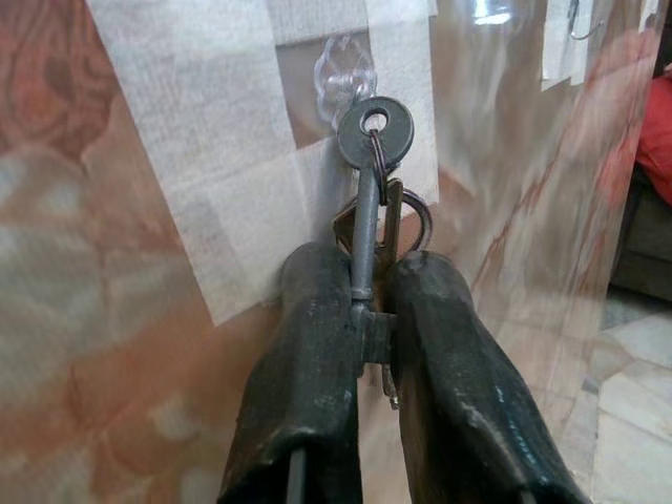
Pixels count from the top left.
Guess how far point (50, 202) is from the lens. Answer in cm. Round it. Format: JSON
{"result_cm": 6}
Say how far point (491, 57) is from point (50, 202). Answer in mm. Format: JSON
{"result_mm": 152}
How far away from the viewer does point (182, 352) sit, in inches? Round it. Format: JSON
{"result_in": 3}
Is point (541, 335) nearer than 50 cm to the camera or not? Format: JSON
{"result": true}
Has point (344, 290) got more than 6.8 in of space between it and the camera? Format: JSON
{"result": false}
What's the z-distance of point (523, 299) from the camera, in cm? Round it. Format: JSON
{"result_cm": 27}
